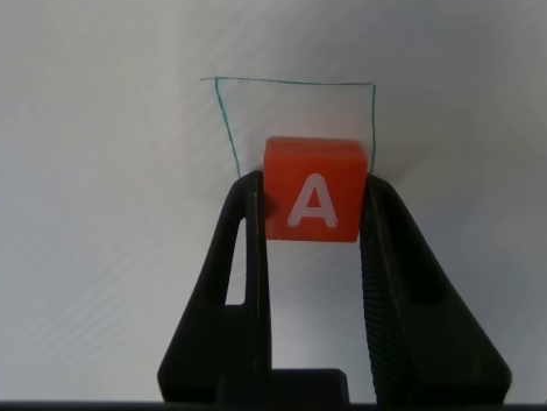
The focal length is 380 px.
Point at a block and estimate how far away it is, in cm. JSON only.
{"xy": [313, 167], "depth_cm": 10.6}
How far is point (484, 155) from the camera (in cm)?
11.9
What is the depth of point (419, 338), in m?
0.070
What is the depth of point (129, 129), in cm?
12.4
